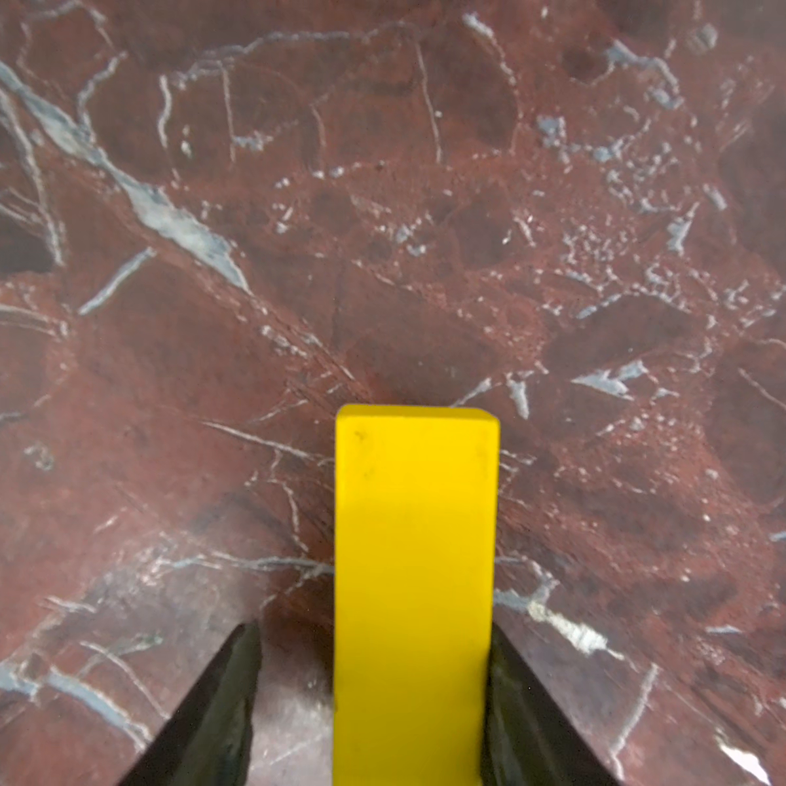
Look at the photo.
the joined yellow bar seen at <415, 456> fingertip range (inches) = 1.7
